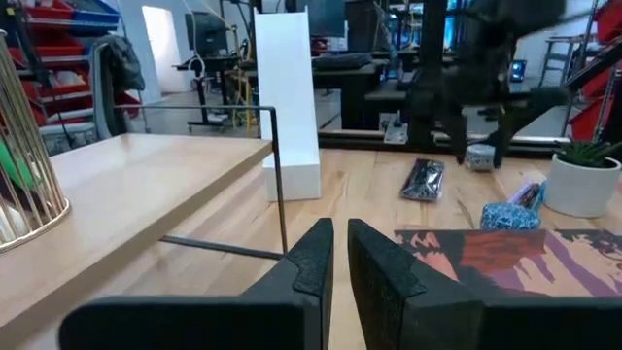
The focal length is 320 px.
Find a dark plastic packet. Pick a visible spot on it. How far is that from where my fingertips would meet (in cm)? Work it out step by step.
Where the fingertips would meet: at (342, 232), depth ≈ 11.0 cm
Dark plastic packet: at (424, 181), depth ≈ 55.0 cm
Ahead = object depth - fingertip depth = 55.0 - 11.0 = 44.0 cm
Right of the fingertips ≈ 18.3 cm
Down from the fingertips ≈ -1.3 cm
Straight-line distance = sqrt(ahead^2 + right^2 + down^2) = sqrt(44.0^2 + 18.3^2 + (-1.3)^2) = 47.7 cm
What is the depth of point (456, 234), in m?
0.333
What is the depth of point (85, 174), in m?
0.259
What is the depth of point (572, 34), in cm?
357.4
